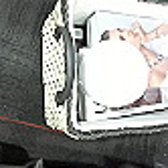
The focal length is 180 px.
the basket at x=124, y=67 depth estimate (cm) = 35.3
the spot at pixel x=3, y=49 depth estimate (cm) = 44.2
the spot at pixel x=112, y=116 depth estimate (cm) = 44.8
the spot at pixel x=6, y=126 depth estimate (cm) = 42.8
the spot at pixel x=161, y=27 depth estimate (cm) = 48.9
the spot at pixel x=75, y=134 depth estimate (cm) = 32.5
